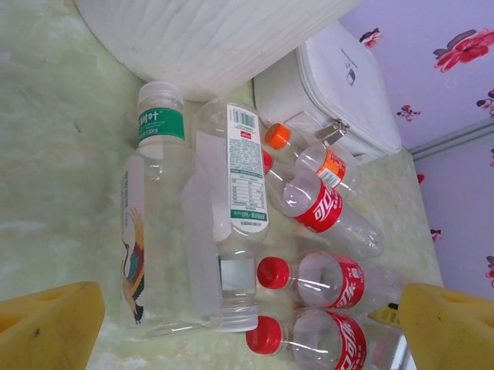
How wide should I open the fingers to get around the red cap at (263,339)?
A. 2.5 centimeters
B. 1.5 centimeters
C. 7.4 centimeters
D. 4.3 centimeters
A. 2.5 centimeters
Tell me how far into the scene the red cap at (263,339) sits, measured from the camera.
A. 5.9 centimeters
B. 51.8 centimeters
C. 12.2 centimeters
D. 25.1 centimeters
D. 25.1 centimeters
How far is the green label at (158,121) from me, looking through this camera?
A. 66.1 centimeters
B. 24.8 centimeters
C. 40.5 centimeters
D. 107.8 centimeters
B. 24.8 centimeters
